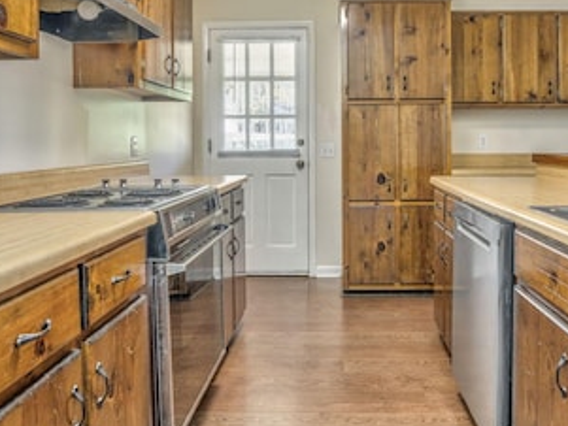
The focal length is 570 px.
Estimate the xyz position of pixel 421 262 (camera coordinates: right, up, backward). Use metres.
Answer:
(1.00, -0.35, -4.03)

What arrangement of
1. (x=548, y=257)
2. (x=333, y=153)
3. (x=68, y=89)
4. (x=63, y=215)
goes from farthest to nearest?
(x=333, y=153) → (x=68, y=89) → (x=63, y=215) → (x=548, y=257)

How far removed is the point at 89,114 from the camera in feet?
9.31

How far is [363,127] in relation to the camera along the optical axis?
3.98 metres

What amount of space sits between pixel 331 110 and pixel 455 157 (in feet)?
3.51

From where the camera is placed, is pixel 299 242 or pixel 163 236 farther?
pixel 299 242

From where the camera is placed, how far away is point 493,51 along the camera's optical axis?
4.09 metres

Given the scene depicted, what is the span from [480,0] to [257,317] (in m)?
2.87

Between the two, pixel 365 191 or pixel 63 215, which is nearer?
pixel 63 215

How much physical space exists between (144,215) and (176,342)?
482mm

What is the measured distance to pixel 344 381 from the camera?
2628mm

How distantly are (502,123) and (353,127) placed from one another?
1301 millimetres

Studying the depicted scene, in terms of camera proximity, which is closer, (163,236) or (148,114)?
(163,236)

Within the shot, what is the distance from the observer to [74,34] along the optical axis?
2.48 meters

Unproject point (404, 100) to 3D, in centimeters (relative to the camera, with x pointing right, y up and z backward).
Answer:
(86, 80, -393)

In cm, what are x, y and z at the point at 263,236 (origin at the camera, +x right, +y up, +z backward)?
(-15, -18, -474)

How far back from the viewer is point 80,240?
1.30m

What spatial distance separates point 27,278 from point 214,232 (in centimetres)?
139

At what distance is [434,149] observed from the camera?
395cm

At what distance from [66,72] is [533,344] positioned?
221cm

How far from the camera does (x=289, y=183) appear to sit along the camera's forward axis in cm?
466

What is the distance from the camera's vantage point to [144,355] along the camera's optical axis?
1.71 metres

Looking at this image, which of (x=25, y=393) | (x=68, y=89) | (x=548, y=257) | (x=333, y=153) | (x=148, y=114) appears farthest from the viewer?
(x=333, y=153)
